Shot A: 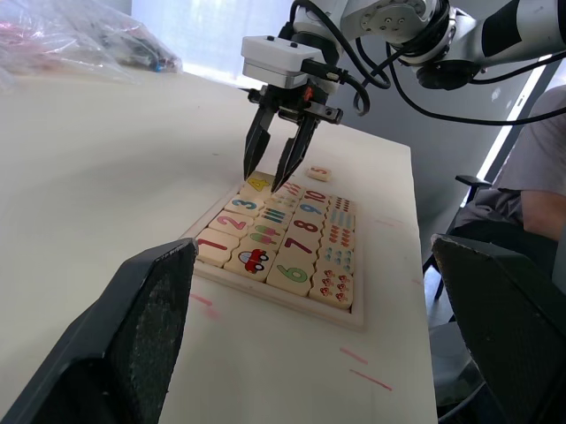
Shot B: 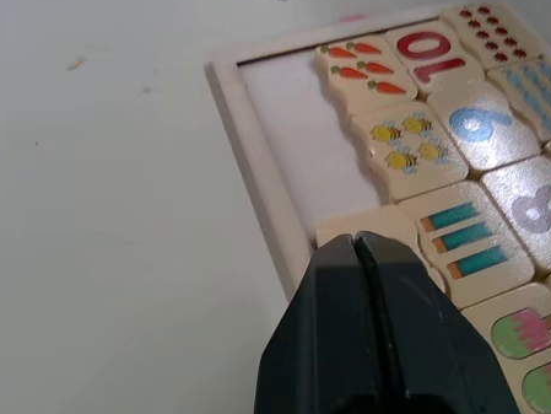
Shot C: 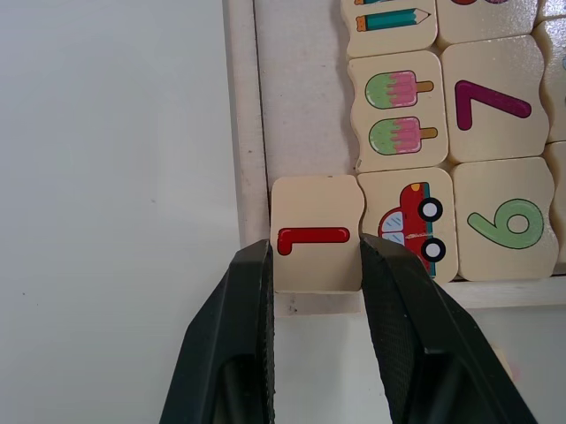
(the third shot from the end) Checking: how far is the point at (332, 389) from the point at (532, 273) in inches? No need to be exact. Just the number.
5
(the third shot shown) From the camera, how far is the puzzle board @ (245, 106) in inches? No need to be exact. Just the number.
4
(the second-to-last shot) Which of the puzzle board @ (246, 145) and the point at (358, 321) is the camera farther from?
puzzle board @ (246, 145)
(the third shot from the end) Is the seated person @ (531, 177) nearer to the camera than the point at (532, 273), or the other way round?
point at (532, 273)
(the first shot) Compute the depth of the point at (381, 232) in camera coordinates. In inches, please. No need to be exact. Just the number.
14
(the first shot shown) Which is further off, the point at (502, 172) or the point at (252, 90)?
point at (502, 172)
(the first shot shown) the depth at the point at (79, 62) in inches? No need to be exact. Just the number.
22
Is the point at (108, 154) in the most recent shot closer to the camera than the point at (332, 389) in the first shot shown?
yes
